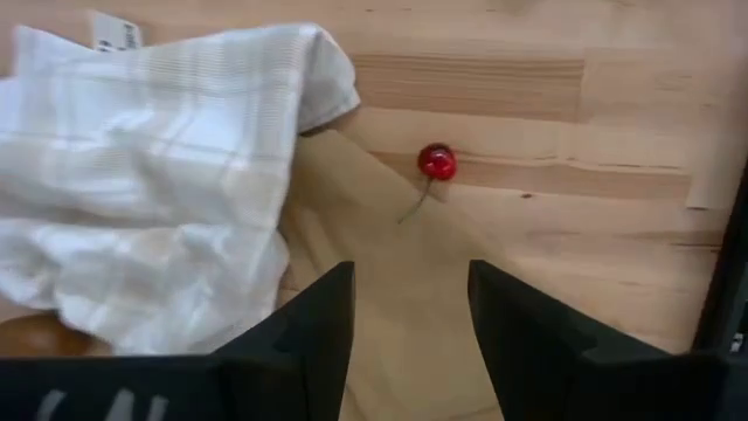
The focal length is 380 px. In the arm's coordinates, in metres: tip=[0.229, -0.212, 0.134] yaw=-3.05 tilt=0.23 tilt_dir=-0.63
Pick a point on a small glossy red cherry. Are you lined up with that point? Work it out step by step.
Small glossy red cherry: pixel (436, 163)
Spot straight below the gripper: (435, 193)
Error right in the image ≈ 0.000 m
Error up in the image ≈ 0.021 m
Image right, in the arm's axes = (cos(yaw), sin(yaw)) = (cos(-3.05), sin(-3.05)) = (-0.996, -0.091)
Image up, in the arm's axes = (-sin(yaw), cos(yaw)) = (0.091, -0.996)
Move = error right * image right + error up * image up = 0.000 * (-0.996, -0.091) + 0.021 * (0.091, -0.996) = (0.002, -0.021) m
Target = tip + move = (0.229, -0.212) + (0.002, -0.021) = (0.231, -0.233) m
Distance to move = sqrt(0.002^2 + (-0.021)^2) = 0.021 m
Lined up (within 0.02 m)? 0.021 >= 0.02, so no
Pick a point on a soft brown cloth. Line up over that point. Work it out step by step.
Soft brown cloth: pixel (397, 291)
Spot straight below the gripper: (435, 193)
Error right in the image ≈ -0.022 m
Error up in the image ≈ -0.065 m
Image right, in the arm's axes = (cos(yaw), sin(yaw)) = (cos(-3.05), sin(-3.05)) = (-0.996, -0.091)
Image up, in the arm's axes = (-sin(yaw), cos(yaw)) = (0.091, -0.996)
Move = error right * image right + error up * image up = -0.022 * (-0.996, -0.091) + (-0.065) * (0.091, -0.996) = (0.016, 0.067) m
Target = tip + move = (0.229, -0.212) + (0.016, 0.067) = (0.245, -0.145) m
Distance to move = sqrt(0.016^2 + 0.067^2) = 0.069 m
Lined up to begin with (within 0.02 m)? 0.069 >= 0.02, so no
